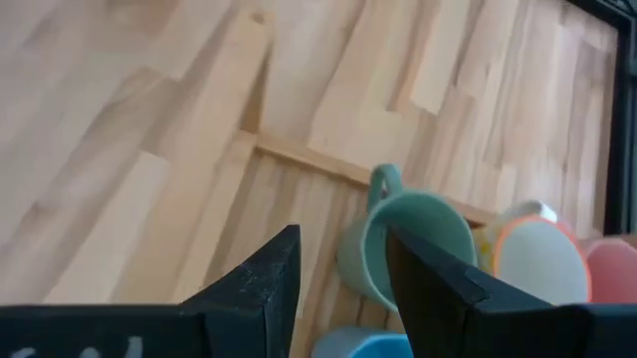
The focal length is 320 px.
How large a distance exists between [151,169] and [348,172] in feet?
0.61

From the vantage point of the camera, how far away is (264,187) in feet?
1.03

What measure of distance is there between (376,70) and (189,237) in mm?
322

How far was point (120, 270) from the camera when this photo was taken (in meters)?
0.27

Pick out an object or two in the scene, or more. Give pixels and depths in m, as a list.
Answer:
- blue mug (364, 343): 0.235 m
- green mug (436, 221): 0.258 m

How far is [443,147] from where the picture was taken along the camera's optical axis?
0.38 m

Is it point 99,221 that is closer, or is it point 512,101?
point 99,221

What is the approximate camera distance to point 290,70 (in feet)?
1.17

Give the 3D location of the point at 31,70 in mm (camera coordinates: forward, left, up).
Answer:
(291, 258, 101)

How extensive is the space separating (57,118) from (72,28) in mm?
95

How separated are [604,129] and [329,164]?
42.1 cm

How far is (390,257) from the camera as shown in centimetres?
10.0

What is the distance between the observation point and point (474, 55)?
0.43m

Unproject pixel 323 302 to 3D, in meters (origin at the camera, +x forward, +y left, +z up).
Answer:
(0.300, -0.008, -0.113)

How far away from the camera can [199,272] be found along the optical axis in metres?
0.26

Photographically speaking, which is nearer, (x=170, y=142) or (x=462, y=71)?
(x=170, y=142)

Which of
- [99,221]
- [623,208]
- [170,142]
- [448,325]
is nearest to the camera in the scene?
[448,325]

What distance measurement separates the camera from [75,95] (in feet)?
0.97
